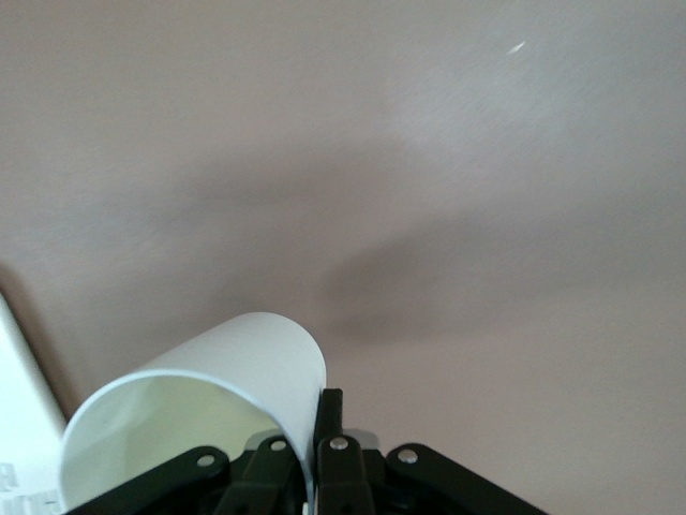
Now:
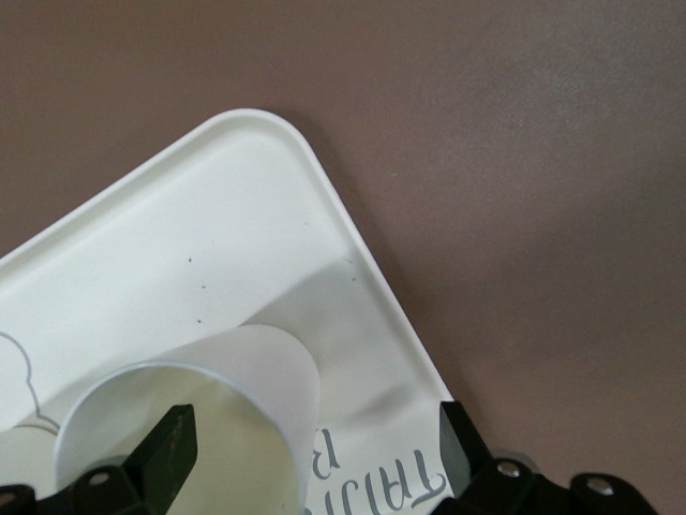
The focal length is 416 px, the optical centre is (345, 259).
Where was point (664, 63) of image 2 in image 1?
[230, 308]
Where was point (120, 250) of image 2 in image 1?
out of view
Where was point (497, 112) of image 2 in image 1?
[127, 306]
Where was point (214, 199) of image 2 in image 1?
out of view
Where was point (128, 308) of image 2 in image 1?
out of view
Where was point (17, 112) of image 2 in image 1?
out of view
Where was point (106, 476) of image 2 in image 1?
on the gripper
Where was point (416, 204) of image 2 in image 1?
[71, 346]
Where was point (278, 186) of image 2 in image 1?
out of view
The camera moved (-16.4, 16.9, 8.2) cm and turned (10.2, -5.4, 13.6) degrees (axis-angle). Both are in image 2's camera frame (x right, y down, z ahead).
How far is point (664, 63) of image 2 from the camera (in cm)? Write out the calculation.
In image 1: (230, 308)
Lens distortion: small
With the camera's turn undone = (230, 308) rotated by (-10.2, 5.4, -13.6) degrees = (291, 405)
Disparity in x = 291 − 664 = -373 px
Pixels from centre = 291 − 345 = -54 px
Depth = (focal length × move right − pixels from centre × move ahead) / disparity = (416 × (-16.4) − (-54) × 8.2) / (-373) = (-6822.4 − (-442.8)) / (-373) = -6379.6 / (-373) = 17.1 cm
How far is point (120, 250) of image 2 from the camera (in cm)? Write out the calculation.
In image 1: out of view, so can't triangulate
Estimated depth ≈ 20.3 cm
